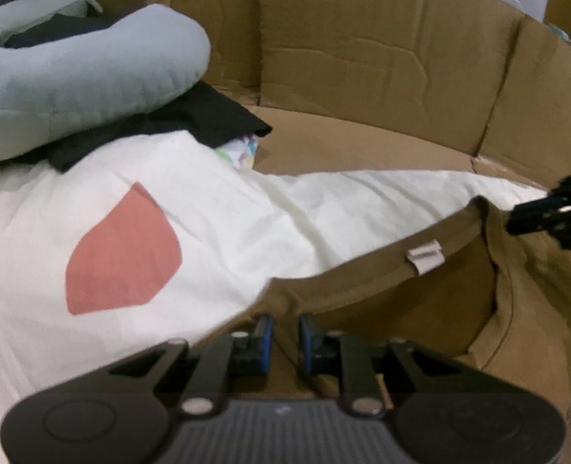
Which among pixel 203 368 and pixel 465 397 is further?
pixel 203 368

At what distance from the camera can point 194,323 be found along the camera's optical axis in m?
0.14

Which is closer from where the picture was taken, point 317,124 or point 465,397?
point 465,397

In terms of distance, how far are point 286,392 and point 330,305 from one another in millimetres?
53

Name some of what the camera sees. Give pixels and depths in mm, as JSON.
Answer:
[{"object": "big brown cardboard box", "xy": [364, 70], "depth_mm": 286}, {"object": "small white tag", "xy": [424, 255], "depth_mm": 179}, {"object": "brown T-shirt", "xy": [461, 301], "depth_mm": 160}, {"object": "folded black cloth", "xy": [192, 121], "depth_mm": 221}]

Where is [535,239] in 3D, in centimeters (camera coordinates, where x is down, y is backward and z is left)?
(0.1, -19.0, -21.9)

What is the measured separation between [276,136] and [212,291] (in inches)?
8.16

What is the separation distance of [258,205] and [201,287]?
7.0 cm

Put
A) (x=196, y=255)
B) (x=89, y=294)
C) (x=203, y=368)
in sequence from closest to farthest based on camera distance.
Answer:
1. (x=203, y=368)
2. (x=89, y=294)
3. (x=196, y=255)

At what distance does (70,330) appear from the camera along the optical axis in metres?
0.11

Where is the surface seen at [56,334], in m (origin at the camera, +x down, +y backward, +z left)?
(0.048, -0.108, 0.114)

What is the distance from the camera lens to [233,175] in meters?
0.19

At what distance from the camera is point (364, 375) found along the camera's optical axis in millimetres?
71

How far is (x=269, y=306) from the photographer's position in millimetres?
153

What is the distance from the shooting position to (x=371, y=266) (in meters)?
0.17

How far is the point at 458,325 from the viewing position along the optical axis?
0.15 m

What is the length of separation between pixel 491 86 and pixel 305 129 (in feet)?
0.74

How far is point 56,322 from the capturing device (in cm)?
11.0
